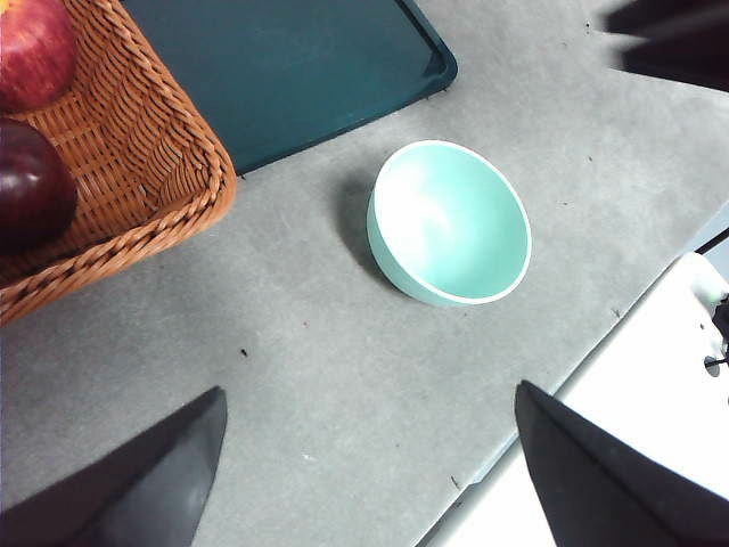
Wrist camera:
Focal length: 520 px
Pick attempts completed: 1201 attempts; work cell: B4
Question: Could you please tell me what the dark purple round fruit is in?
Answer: The dark purple round fruit is in a woven wicker basket.

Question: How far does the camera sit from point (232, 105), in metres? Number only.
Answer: 0.370

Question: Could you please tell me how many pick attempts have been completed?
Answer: 1201 attempts

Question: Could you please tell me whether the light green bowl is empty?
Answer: Yes, the light green bowl is empty.

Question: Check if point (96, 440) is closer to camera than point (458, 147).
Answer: Yes

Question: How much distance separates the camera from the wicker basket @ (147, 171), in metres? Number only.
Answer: 0.311

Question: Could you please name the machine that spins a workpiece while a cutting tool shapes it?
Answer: A lathe

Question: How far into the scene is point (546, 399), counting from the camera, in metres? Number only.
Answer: 0.110

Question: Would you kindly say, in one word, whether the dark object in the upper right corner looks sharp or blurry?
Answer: Blurry

